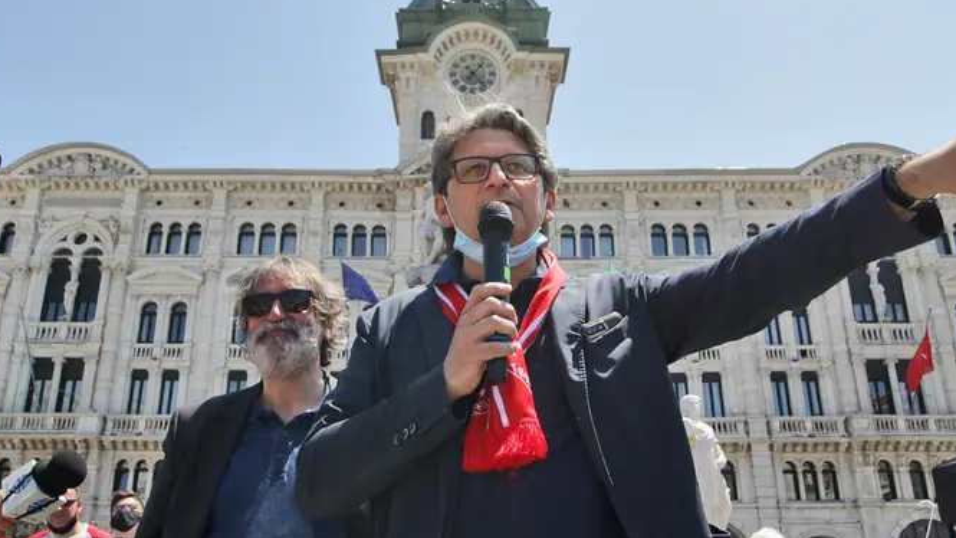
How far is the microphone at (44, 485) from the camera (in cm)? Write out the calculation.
Edge pixels: (2, 513), (82, 456)
Real size parallel to the image plane ≈ 39.1 cm
Size in the image = sqrt((82 - 2)^2 + (513 - 456)^2) = 98 px
Focal length ≈ 800 px
Depth = focal length * real size / size in the image = 800 * 39.1 / 98 = 319.2 cm
